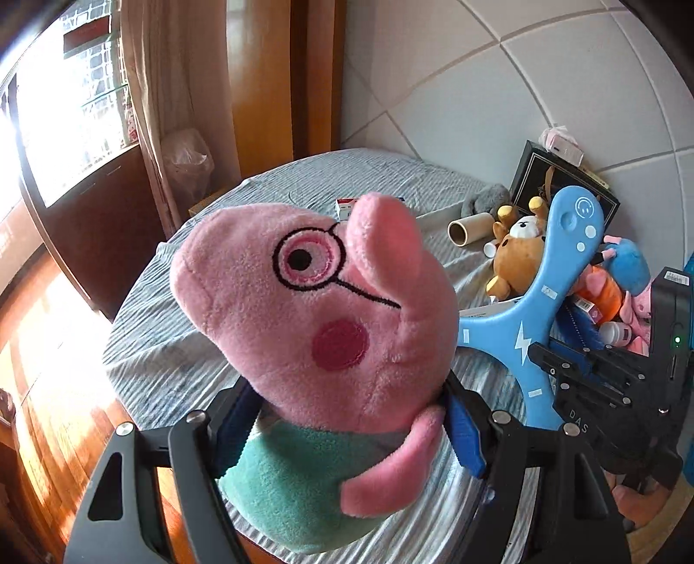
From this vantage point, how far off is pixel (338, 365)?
It's 81 millimeters away.
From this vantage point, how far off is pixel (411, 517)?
It's 174 millimeters away.
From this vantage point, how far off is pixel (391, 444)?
It's 85 millimeters away.
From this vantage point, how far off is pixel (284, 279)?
It's 78 millimeters away.
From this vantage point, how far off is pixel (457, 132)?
It's 594 millimeters away.
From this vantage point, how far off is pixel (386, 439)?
It's 85 millimeters away.
